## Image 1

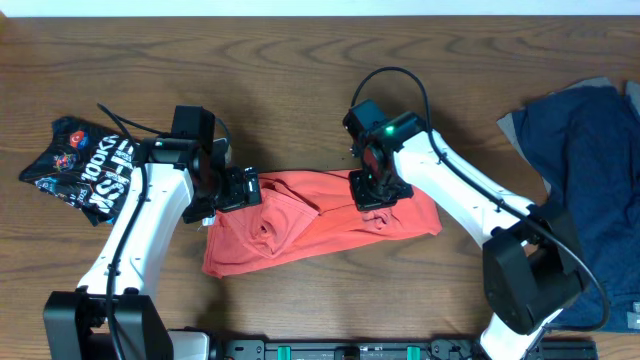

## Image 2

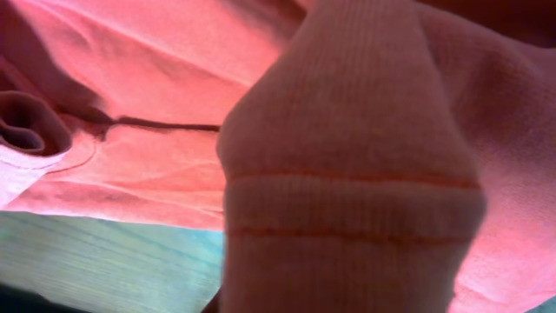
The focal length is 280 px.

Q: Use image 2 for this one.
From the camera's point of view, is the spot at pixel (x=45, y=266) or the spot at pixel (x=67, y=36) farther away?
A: The spot at pixel (x=45, y=266), by depth.
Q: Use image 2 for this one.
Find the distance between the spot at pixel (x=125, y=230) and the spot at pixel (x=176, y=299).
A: Just about 81 mm.
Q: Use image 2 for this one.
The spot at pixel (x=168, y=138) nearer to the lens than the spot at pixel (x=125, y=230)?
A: Yes
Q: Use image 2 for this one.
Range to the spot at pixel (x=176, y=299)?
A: Roughly 243 mm from the viewpoint.
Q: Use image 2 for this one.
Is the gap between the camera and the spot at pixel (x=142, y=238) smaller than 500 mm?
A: Yes
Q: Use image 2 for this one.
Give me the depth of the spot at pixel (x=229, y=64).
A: Estimated at 109 mm.
